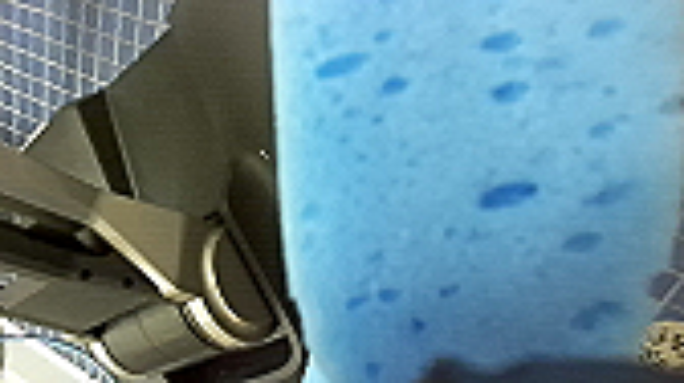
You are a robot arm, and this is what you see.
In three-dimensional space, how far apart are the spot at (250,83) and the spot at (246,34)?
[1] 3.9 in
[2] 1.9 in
2
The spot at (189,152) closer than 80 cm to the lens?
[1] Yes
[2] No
1
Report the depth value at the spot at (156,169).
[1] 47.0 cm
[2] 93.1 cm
1
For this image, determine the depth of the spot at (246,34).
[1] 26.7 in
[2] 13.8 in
2
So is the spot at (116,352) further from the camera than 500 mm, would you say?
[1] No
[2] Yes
1
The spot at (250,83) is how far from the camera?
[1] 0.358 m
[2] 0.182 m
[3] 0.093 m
1
